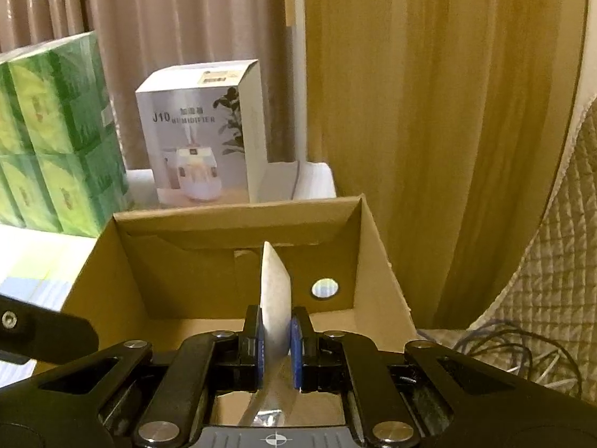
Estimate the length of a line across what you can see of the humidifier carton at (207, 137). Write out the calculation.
Actual size ≈ 15.9 cm
Opposite edges: (146, 150), (264, 125)
Size in the image = √((264 - 146)² + (150 - 125)²) = 121 px
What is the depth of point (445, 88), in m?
0.572
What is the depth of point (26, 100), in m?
0.405
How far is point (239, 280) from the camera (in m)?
0.351
